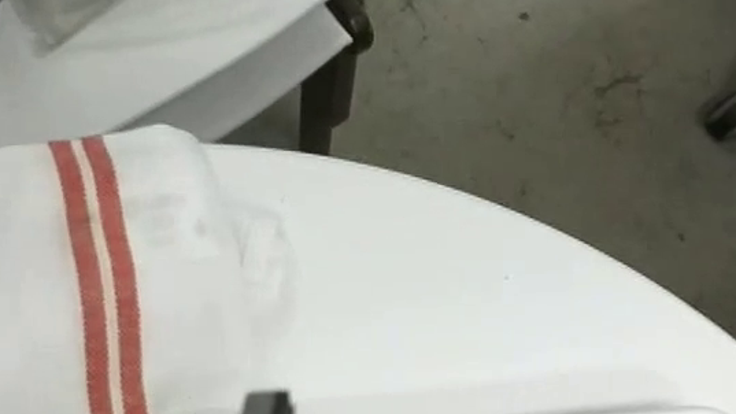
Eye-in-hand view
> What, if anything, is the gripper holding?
Nothing that can be seen
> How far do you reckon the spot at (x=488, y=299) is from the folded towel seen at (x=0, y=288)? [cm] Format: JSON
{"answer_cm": 23.3}
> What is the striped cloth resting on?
The striped cloth is resting on a white surface with a curved edge.
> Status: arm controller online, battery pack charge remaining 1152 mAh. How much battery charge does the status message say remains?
The status message says 1152 mAh of charge remains.
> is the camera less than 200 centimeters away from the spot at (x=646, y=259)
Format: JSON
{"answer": true}
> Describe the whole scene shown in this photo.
A white cloth with two red stripes lies on the left side of a white, round-edged surface. Another white surface with a dark leg or support is visible at the upper left. A stained grey floor fills the upper right.
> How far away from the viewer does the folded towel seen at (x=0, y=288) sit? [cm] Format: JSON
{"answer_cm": 42.7}
